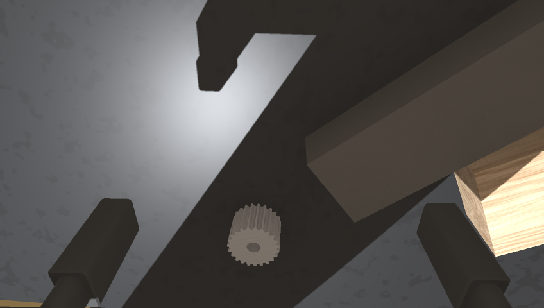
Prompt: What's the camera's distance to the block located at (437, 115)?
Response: 141 mm

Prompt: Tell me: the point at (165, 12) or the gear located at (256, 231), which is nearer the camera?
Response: the point at (165, 12)

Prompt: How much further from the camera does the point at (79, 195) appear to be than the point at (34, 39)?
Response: 46 mm

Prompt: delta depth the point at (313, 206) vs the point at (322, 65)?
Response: 42 mm

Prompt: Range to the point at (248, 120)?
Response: 179 mm

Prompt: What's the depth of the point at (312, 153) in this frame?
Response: 162 mm

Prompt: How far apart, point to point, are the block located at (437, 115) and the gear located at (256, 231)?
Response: 109 mm

